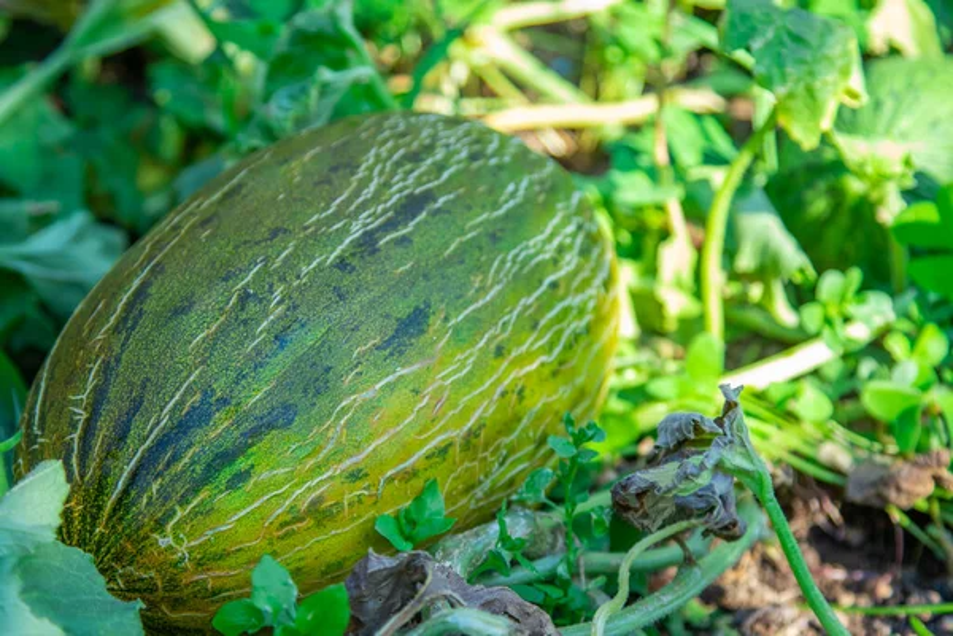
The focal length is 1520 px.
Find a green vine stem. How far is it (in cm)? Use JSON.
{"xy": [721, 226], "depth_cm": 72.4}
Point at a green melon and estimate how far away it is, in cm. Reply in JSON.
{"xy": [321, 356], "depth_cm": 57.7}
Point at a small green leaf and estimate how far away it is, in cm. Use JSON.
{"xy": [416, 520], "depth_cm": 56.0}
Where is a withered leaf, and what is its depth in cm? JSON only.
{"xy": [691, 473], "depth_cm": 53.8}
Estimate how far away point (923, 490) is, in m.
0.649
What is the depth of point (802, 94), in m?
0.639
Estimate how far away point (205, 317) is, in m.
0.583
